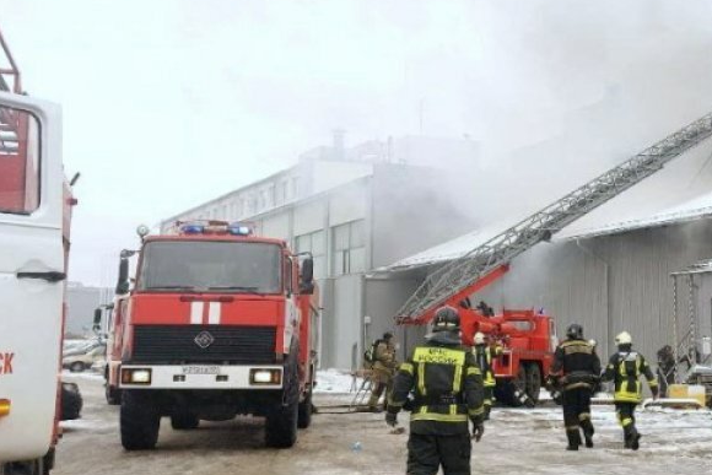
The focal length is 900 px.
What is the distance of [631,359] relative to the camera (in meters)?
10.9

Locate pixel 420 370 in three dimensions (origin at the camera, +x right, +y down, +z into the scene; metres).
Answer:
(0.45, 0.91, 6.13)

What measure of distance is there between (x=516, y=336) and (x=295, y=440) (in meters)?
8.61

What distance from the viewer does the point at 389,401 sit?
6650 millimetres

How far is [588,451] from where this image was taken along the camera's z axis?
1072cm

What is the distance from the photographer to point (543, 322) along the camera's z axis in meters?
19.3

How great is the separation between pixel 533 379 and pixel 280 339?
1010 centimetres

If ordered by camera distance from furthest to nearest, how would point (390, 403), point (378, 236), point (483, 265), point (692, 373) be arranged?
point (378, 236)
point (483, 265)
point (692, 373)
point (390, 403)

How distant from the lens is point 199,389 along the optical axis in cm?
1029

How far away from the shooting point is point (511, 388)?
1882 centimetres

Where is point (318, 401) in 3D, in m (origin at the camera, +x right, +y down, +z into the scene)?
(-0.86, 3.95, 21.67)

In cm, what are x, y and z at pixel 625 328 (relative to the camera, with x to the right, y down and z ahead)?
(759, 256, 2453)

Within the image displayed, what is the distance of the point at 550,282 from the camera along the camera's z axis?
91.3ft

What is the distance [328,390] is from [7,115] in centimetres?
2480

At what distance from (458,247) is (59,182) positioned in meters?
26.9

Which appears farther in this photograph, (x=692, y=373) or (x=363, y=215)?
(x=363, y=215)

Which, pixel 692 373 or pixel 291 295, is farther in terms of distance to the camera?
pixel 692 373

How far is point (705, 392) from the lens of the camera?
18.2 meters

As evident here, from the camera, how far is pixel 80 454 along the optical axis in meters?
10.9

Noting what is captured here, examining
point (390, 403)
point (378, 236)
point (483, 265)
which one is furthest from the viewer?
point (378, 236)

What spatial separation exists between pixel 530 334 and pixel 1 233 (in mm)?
16222

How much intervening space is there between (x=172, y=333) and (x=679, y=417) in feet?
31.7

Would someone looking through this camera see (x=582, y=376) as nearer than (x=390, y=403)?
No
